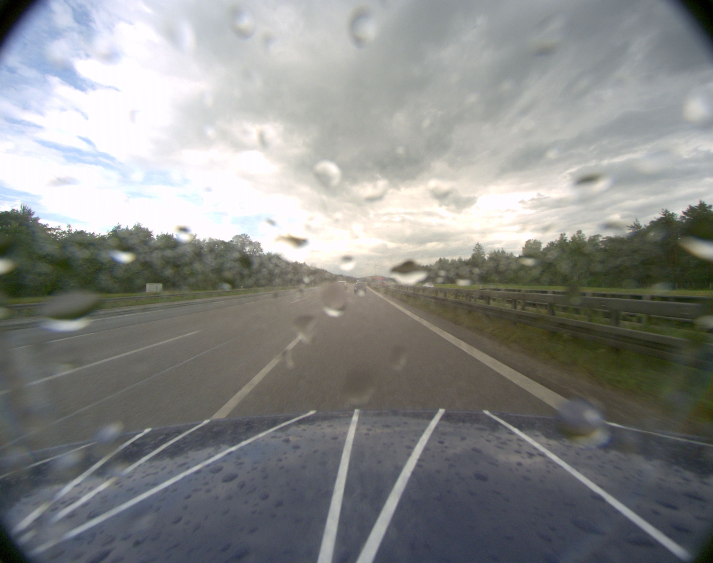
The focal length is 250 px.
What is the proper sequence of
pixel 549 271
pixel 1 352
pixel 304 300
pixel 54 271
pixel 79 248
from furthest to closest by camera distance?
1. pixel 549 271
2. pixel 79 248
3. pixel 54 271
4. pixel 304 300
5. pixel 1 352

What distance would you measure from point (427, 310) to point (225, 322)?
9480 mm

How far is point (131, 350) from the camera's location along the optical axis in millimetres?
6768

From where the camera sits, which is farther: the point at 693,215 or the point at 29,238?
the point at 693,215

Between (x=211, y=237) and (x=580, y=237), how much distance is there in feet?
333

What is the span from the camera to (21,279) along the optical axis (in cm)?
2352

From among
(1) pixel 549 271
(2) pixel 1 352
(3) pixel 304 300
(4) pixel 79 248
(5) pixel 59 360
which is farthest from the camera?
(1) pixel 549 271

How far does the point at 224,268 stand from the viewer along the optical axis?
62960 mm

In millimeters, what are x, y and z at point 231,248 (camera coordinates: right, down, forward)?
(-33563, -9653, 66573)

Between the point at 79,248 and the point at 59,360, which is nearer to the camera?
the point at 59,360

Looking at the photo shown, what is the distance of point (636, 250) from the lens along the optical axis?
4453cm

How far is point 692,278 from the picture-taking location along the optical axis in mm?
37479

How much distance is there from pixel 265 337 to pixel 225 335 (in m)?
1.63

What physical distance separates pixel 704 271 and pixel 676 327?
5858 centimetres

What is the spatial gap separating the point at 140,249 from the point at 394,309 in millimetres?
46212

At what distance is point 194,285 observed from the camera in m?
48.2

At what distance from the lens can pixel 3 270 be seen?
22.2 metres

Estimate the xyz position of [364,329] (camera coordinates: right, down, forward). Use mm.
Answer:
(230, 1571, 8767)

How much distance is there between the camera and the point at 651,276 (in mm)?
47153

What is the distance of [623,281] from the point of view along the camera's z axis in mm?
46205

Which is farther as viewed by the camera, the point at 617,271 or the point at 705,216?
the point at 617,271

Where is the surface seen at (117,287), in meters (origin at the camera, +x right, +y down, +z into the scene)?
(-31.05, 0.43, 32.39)

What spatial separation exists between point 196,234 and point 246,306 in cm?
6745
